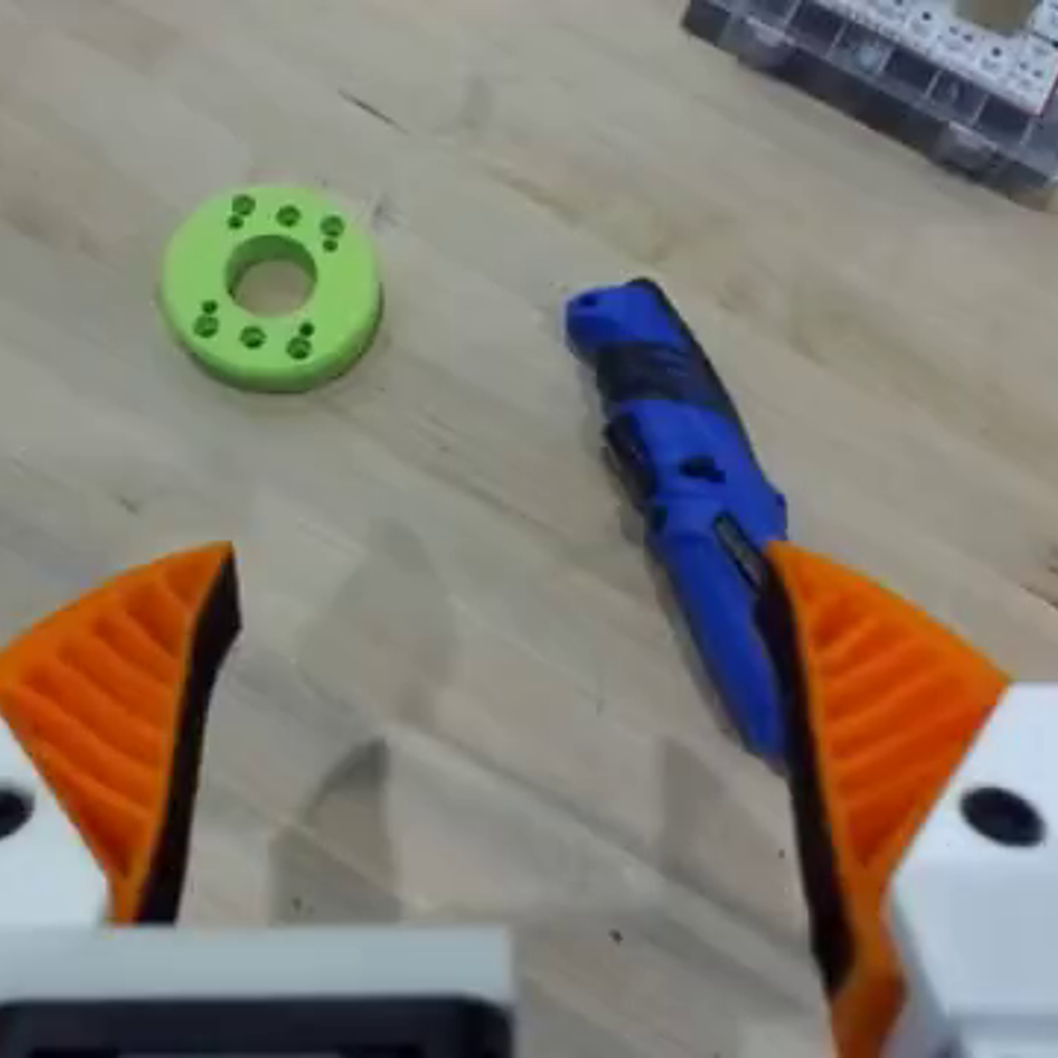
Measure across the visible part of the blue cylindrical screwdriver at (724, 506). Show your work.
Actual size ≈ 5.2 cm
Opposite edges: (648, 541), (771, 485)
Apparent size = √((771 - 648)² + (541 - 485)²) = 135 px
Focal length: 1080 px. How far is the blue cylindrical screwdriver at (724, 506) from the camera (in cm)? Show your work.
Depth = focal length × actual size / apparent size = 1080 × 5.2 / 135 = 41.6 cm
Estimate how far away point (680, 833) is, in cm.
41.6
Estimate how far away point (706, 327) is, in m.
0.48
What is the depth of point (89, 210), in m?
0.47
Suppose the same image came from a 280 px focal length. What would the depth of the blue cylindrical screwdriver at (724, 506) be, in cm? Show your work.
Depth = focal length × actual size / apparent size = 280 × 5.2 / 135 = 10.8 cm
